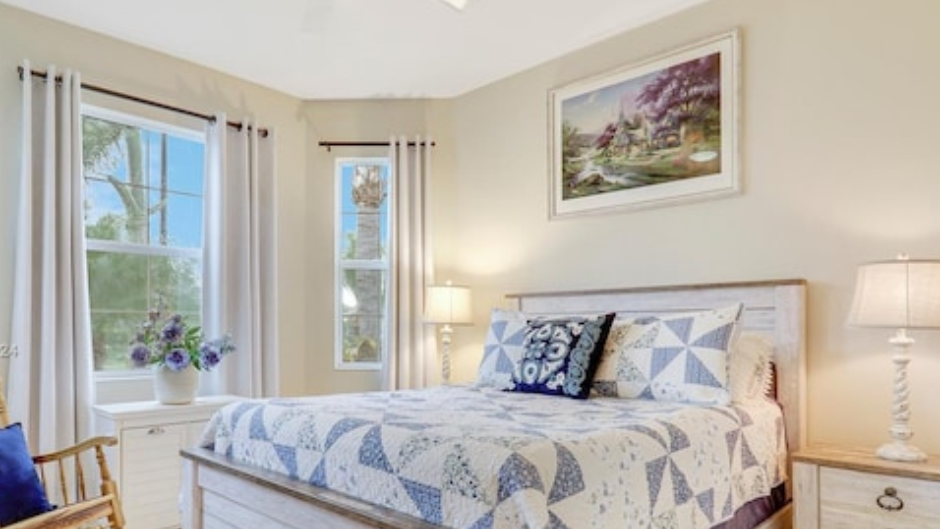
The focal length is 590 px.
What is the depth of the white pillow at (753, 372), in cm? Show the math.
Endpoints: (749, 332), (748, 402)
Real size ≈ 29.6 cm
Size in the image = √((749 - 748)² + (402 - 332)²) = 70 px
Distance = focal length × real size / size in the image = 590 × 29.6 / 70 = 249.5 cm
